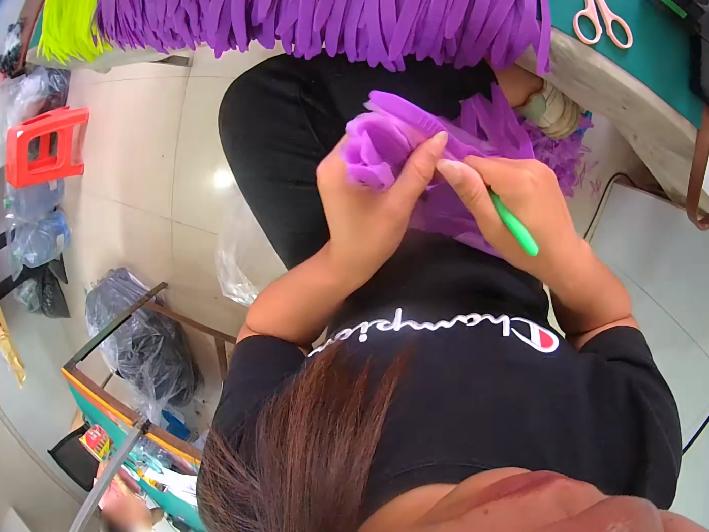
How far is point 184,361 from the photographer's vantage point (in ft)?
4.740

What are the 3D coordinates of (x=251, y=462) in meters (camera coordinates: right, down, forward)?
(-0.080, 0.142, 0.188)

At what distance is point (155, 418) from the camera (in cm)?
131.4

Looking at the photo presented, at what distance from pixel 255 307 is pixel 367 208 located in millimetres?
223

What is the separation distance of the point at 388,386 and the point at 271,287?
19.0cm

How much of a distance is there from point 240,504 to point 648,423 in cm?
29.3

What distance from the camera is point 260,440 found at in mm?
197

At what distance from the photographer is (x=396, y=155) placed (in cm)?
18.4

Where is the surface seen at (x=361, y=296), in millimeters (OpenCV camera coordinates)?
(9, 40, 406)

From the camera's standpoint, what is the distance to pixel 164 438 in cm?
69.6

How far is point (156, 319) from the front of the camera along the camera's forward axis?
135.3cm

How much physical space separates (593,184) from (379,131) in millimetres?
1062

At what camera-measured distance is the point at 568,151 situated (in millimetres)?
655

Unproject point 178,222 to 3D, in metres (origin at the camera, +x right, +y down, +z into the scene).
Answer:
(-0.817, -0.197, 1.271)

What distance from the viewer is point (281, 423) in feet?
0.665

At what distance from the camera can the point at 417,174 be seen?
0.192 m
